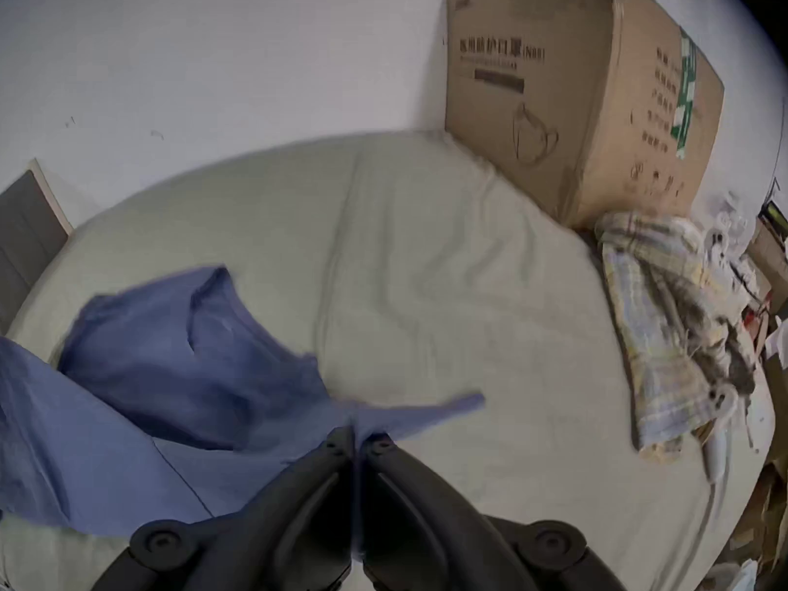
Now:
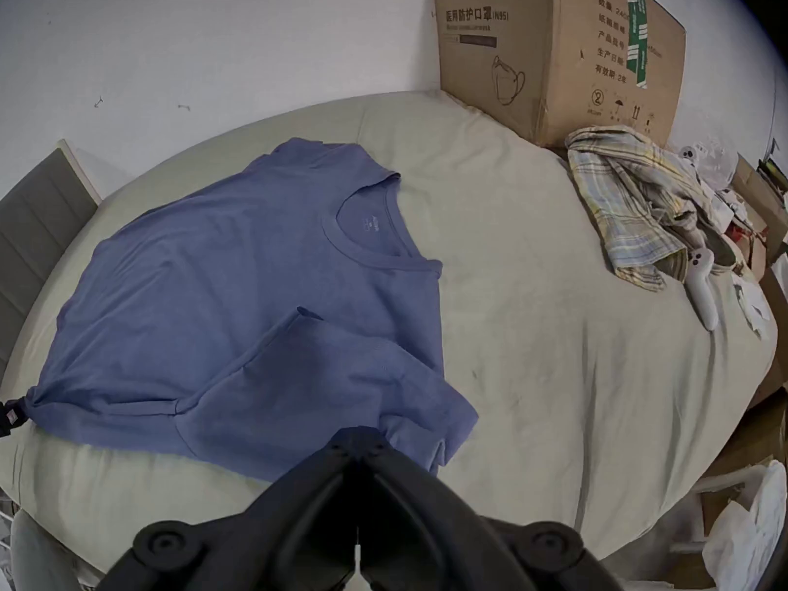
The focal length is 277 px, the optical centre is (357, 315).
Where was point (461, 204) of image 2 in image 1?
[478, 357]
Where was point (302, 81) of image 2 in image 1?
[289, 112]
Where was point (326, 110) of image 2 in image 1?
[313, 152]
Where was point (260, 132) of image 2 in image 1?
[235, 176]
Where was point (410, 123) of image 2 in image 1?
[412, 186]
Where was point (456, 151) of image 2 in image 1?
[470, 243]
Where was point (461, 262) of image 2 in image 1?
[469, 472]
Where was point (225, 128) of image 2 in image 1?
[201, 162]
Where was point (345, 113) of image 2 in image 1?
[335, 159]
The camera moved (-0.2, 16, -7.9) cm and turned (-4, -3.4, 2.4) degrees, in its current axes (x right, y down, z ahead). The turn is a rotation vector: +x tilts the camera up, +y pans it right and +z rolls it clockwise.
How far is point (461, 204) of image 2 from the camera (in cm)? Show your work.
Same point in image 1: (478, 357)
Lens distortion: too large to triangulate
Depth ≈ 32.2 cm
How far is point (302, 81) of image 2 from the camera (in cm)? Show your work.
Same point in image 1: (289, 112)
Lens distortion: too large to triangulate
Depth ≈ 71.7 cm
